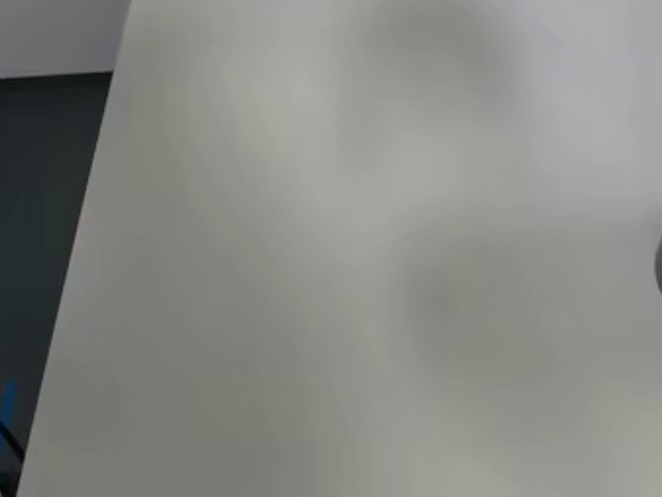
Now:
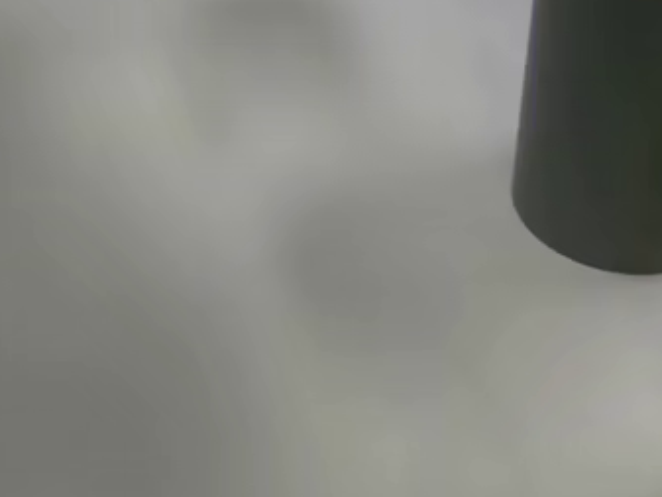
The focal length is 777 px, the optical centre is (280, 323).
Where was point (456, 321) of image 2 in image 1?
[572, 386]
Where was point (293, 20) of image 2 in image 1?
[458, 41]
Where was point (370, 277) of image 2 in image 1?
[490, 325]
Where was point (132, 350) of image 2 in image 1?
[244, 357]
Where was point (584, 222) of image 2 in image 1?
out of view
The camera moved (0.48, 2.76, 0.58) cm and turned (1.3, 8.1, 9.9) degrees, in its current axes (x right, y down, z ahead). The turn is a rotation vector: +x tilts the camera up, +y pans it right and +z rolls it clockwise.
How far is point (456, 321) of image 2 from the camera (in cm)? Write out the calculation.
Match in image 1: (572, 386)
Lens distortion: small
With the camera's turn undone = (572, 386) rotated by (-1.3, -8.1, -9.9) degrees = (461, 361)
Parallax in y = 361 − 321 = 40 px
Pixels from centre = 361 − 323 = 38 px
Depth = (focal length × move down − pixels from centre × move ahead) / parallax = (777 × 2.76 − 38 × 0.58) / 40 = (2144.52 − 22.04) / 40 = 2122.48 / 40 = 53.1 cm
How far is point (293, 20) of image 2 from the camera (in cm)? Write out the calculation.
Match in image 1: (458, 41)
Lens distortion: small
With the camera's turn undone = (458, 41) rotated by (-1.3, -8.1, -9.9) degrees = (297, 49)
Parallax in y = 49 − 20 = 29 px
Pixels from centre = 49 − 323 = -274 px
Depth = (focal length × move down − pixels from centre × move ahead) / parallax = (777 × 2.76 − (-274) × 0.58) / 29 = (2144.52 − (-158.92)) / 29 = 2303.44 / 29 = 79.4 cm
